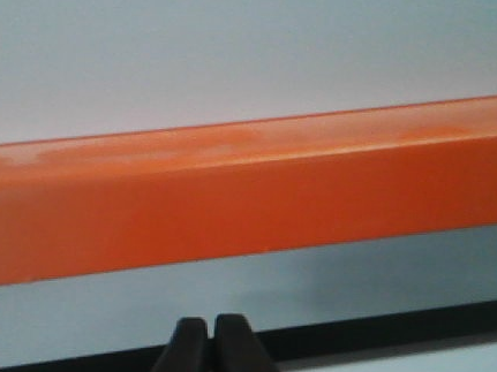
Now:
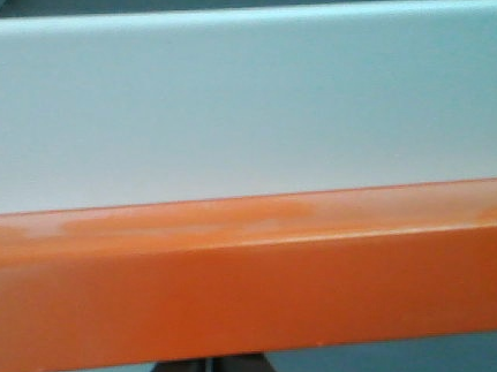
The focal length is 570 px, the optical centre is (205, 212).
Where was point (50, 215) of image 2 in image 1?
[30, 147]
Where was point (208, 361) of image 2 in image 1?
on the gripper
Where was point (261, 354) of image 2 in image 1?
on the gripper
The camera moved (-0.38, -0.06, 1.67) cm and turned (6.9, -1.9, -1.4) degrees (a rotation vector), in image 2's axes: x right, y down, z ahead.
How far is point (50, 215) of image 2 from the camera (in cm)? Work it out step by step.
In image 1: (30, 147)
Lens distortion: small
Without the rotation = (30, 147) rotated by (-6.9, 1.9, 1.4) degrees = (52, 212)
Shift in y = 212 - 215 = -3 px, too small to triangulate
Depth ≈ 10.7 cm
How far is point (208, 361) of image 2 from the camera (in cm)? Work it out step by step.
In image 1: it moves with the camera, so can't triangulate
Depth ≈ 10.1 cm
